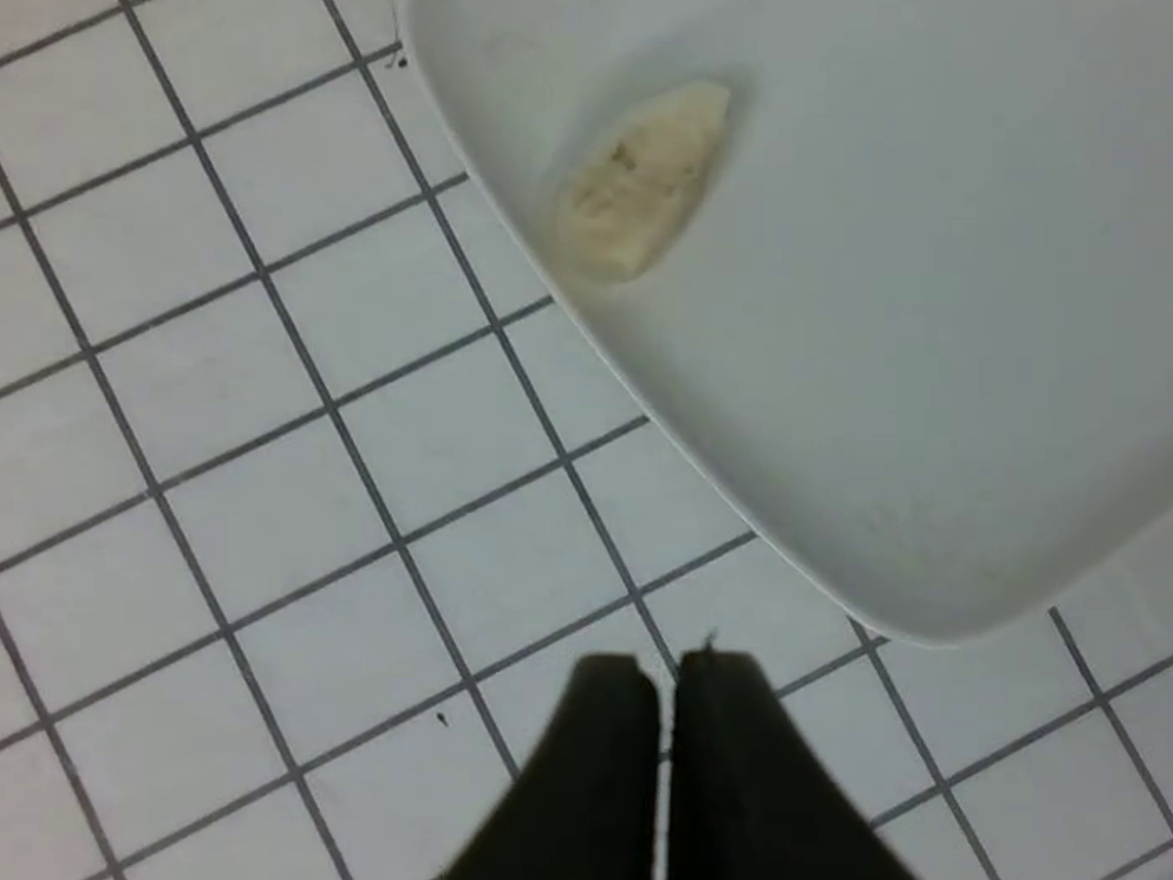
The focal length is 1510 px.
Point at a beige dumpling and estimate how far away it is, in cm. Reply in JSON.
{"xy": [634, 190], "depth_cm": 37.4}
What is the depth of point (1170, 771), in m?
0.39
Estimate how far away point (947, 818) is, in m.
0.39
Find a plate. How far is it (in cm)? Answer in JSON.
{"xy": [1125, 136], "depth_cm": 41.0}
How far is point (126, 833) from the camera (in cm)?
37.1
